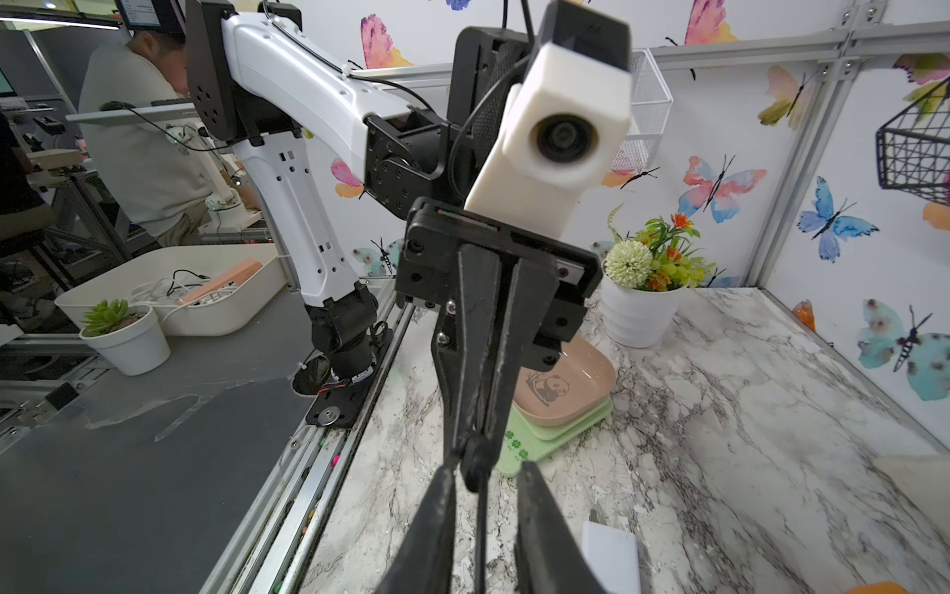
The straight-line distance between the gripper tips and the white charger block seen at <608, 545> is 0.293 m.
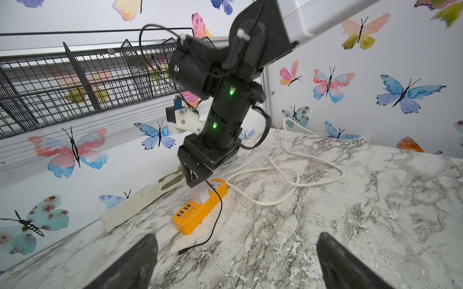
The straight-line distance between the gripper tips and the orange power strip is 0.309 m.
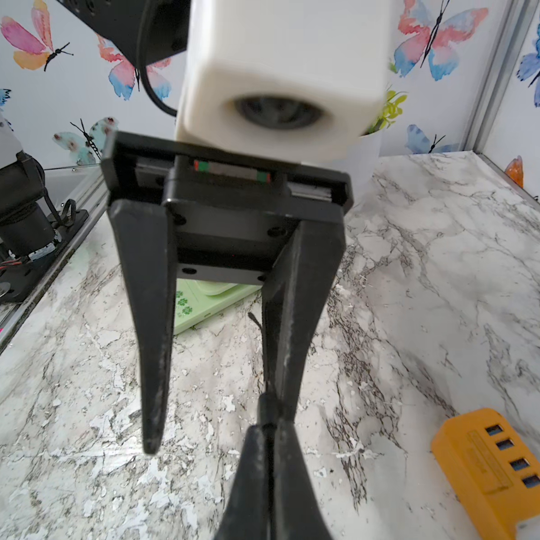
The straight-line distance between the gripper tips and the orange power strip is 0.204 m.
